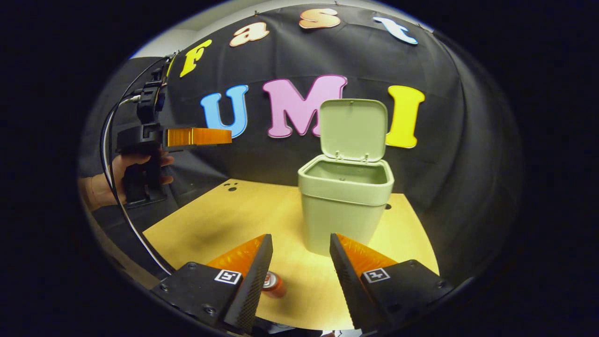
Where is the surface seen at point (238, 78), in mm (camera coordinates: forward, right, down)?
(525, -287, -502)

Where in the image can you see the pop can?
[273,283]

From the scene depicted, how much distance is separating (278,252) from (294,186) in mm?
489

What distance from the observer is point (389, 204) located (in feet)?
1.985

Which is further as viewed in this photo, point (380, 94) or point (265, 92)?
point (265, 92)

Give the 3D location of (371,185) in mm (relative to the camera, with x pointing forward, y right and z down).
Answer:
(249, 129, 24)

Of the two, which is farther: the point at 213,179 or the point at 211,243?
the point at 213,179

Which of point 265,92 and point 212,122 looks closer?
point 265,92

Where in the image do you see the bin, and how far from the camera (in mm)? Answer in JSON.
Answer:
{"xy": [345, 206], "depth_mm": 284}

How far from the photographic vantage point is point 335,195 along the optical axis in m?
0.283

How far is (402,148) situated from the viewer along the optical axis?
1.711 ft

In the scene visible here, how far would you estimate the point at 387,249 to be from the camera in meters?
0.363

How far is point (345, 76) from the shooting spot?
1.429 feet

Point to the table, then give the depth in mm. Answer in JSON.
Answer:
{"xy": [224, 219], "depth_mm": 566}

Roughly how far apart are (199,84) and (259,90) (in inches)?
15.20

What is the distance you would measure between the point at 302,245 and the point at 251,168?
57.9cm

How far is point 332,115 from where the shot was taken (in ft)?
1.295

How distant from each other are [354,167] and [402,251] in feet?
1.205

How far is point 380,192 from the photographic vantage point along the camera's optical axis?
0.244 meters

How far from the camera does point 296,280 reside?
29.8 centimetres
